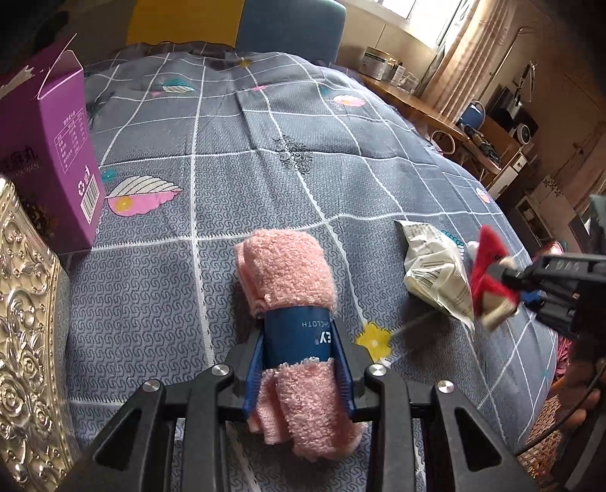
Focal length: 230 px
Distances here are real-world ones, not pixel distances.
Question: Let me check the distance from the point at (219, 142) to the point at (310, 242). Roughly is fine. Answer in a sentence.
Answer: distance from the point at (219, 142) to the point at (310, 242) is roughly 18 cm

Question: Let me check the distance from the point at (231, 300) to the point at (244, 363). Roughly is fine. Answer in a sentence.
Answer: distance from the point at (231, 300) to the point at (244, 363) is roughly 6 cm

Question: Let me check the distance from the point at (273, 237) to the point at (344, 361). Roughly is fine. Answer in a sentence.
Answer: distance from the point at (273, 237) to the point at (344, 361) is roughly 7 cm

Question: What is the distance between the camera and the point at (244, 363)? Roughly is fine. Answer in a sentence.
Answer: From where the picture was taken, the point at (244, 363) is about 8 cm away.

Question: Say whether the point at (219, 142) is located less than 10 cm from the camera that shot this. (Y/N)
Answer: N

